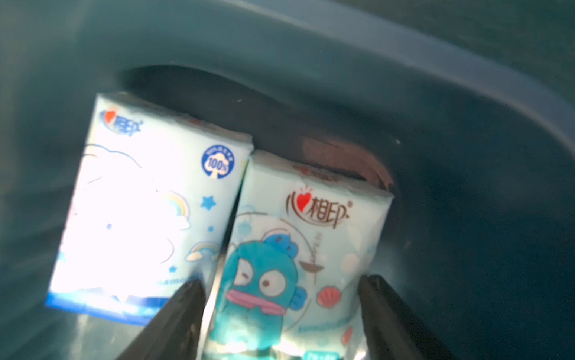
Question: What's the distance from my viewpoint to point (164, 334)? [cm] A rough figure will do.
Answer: about 7 cm

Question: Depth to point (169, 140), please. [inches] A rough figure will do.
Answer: about 3 in

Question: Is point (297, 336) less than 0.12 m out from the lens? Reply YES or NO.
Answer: YES

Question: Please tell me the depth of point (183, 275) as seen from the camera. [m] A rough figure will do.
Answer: about 0.09 m

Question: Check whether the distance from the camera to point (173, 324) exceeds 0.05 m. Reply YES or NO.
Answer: YES

